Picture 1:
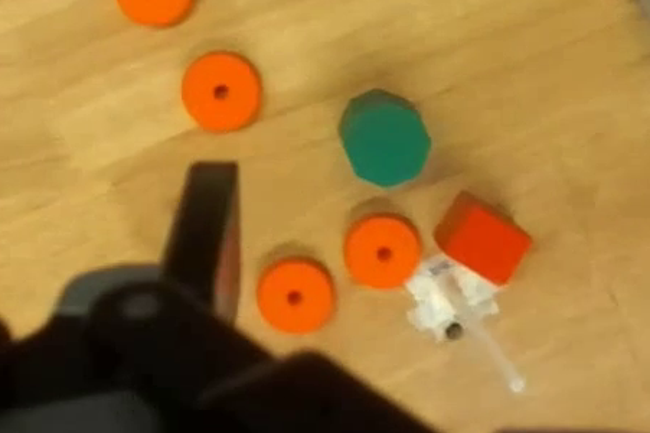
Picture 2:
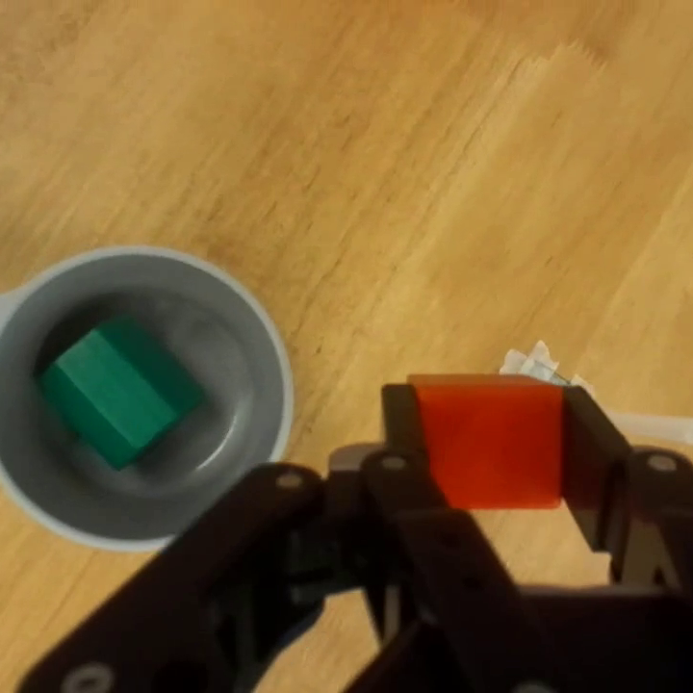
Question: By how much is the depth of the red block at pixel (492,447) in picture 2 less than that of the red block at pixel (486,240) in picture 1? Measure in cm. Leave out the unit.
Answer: 32.5

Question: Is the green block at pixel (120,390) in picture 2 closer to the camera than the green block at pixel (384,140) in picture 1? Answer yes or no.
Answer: Yes.

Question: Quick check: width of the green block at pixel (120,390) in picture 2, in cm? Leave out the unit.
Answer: 3.7

